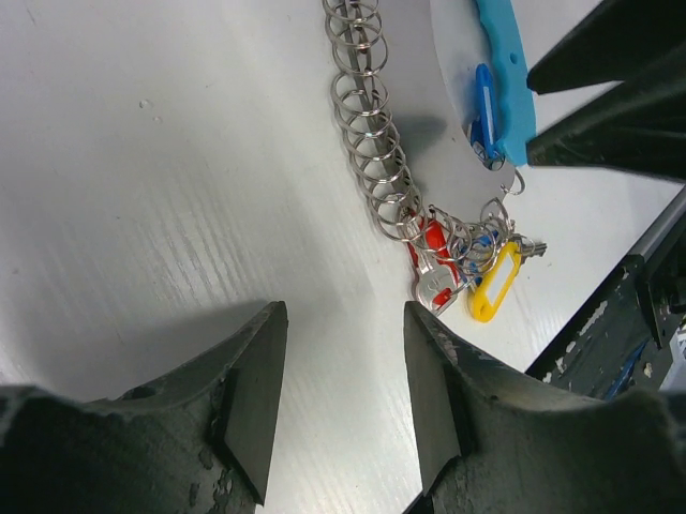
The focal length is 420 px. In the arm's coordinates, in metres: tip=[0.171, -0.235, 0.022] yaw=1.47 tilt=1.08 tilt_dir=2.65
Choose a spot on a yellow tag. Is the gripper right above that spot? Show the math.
Yellow tag: at (487, 299)
Going straight down, the gripper lands at: (317, 308)
Error right in the picture ≈ 0.100 m
Error up in the picture ≈ 0.001 m
Picture right, in the arm's axes = (cos(yaw), sin(yaw)) = (cos(1.47), sin(1.47)) = (0.101, 0.995)
Picture up, in the arm's axes = (-sin(yaw), cos(yaw)) = (-0.995, 0.101)
Move = error right × picture right + error up × picture up = 0.100 × (0.101, 0.995) + 0.001 × (-0.995, 0.101) = (0.009, 0.100) m
Target = tip + move = (0.171, -0.235) + (0.009, 0.100) = (0.180, -0.135) m
Distance to move = √(0.009² + 0.100²) = 0.100 m
Lined up (within 0.02 m)? 0.100 ≥ 0.02, so no
